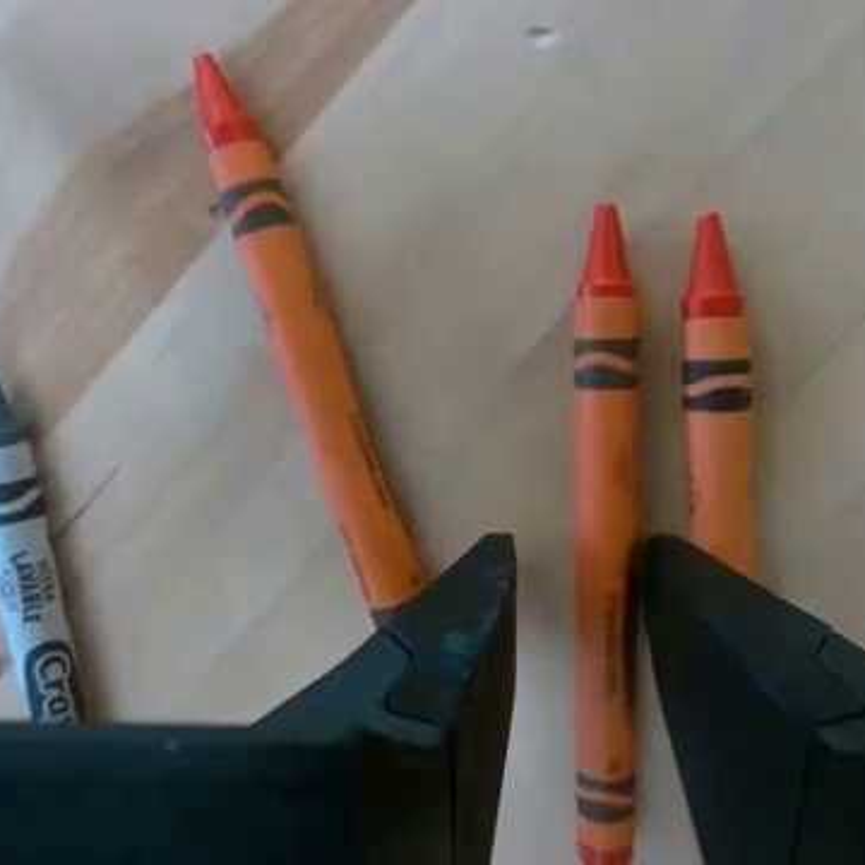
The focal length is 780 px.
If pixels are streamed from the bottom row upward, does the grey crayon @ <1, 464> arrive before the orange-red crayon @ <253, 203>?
yes

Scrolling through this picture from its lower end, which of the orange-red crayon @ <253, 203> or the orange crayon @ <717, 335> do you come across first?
the orange crayon

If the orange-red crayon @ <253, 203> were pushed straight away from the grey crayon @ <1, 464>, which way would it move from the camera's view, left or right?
right

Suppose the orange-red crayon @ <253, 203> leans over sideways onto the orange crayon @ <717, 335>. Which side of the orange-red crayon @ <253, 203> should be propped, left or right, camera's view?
right

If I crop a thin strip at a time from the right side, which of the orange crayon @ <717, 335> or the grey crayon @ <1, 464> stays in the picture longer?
the grey crayon

